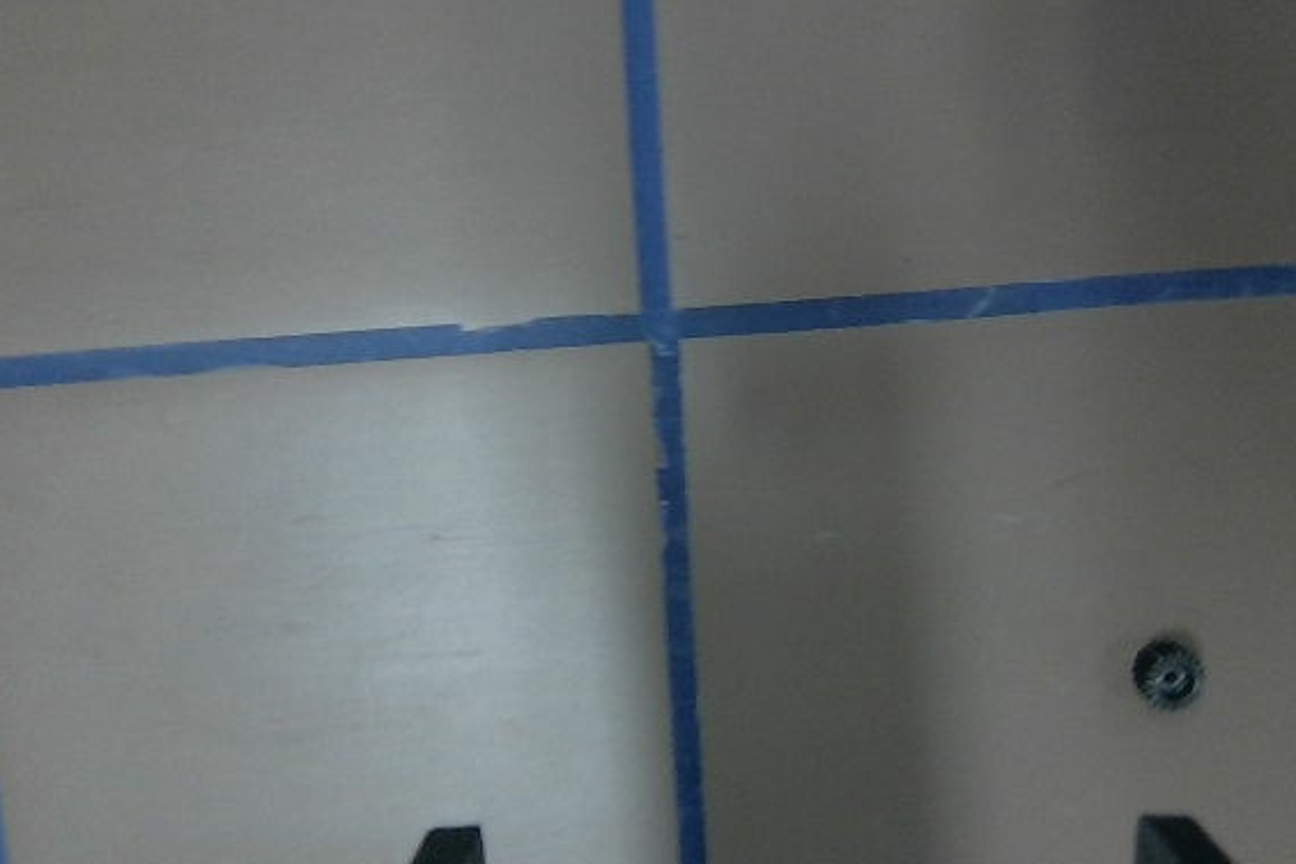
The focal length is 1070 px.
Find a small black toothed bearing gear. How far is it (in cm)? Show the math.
Location: (1166, 665)
Edges: (1168, 637), (1168, 708)
Size in the image = 708 − 637 = 71 px
True size ≈ 2.5 cm
Depth = focal length × true size / size in the image = 1070 × 2.5 / 71 = 37.7 cm
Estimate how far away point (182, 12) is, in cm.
32.2
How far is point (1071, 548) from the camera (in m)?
0.362
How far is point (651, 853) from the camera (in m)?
0.377
